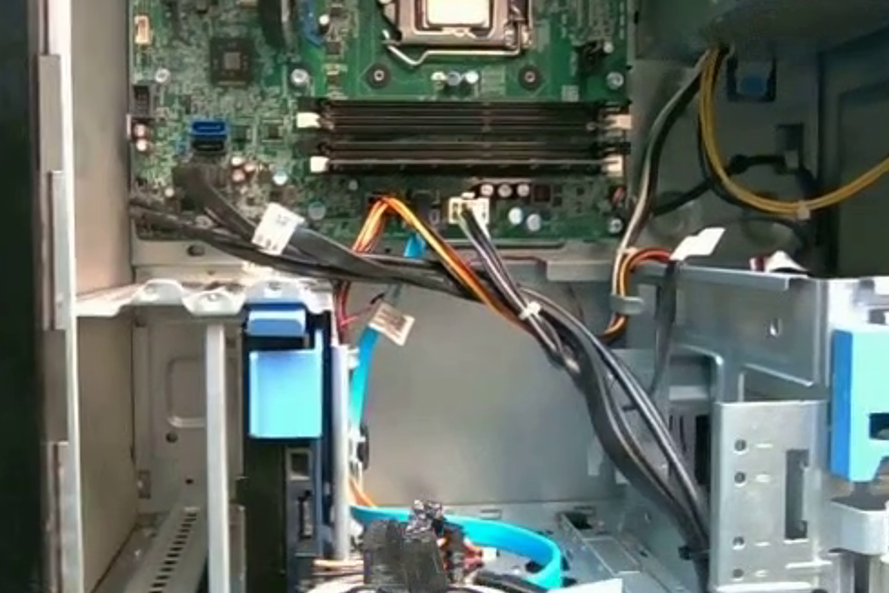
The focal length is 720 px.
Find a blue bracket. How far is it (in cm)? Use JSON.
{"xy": [884, 366], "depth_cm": 20.9}
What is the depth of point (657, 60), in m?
0.369
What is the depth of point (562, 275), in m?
0.367
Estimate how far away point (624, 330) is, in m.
0.336
